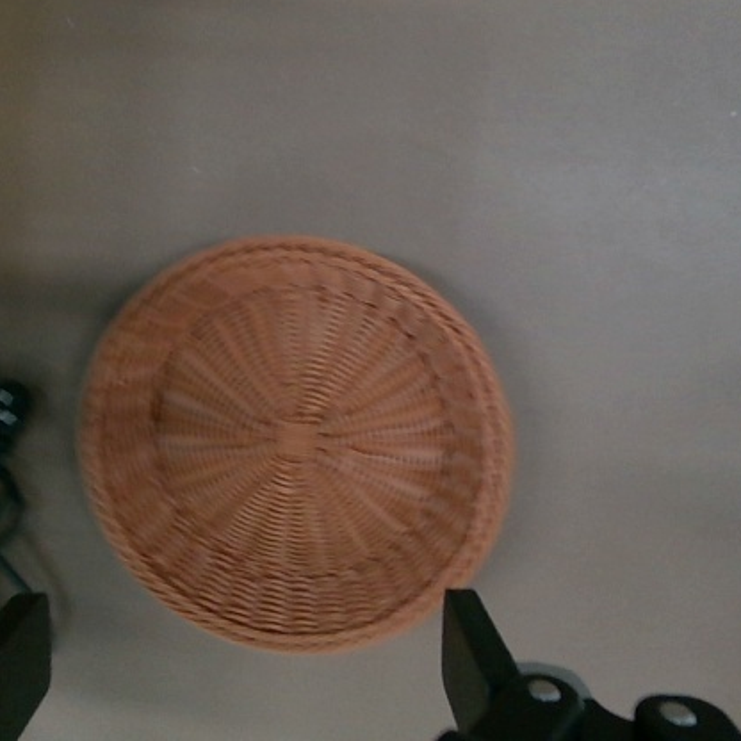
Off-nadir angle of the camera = 12°
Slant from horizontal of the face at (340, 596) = 49°
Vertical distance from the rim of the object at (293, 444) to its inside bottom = 4.6 cm
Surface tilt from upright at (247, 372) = 90°
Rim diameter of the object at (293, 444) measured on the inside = 27.3 cm
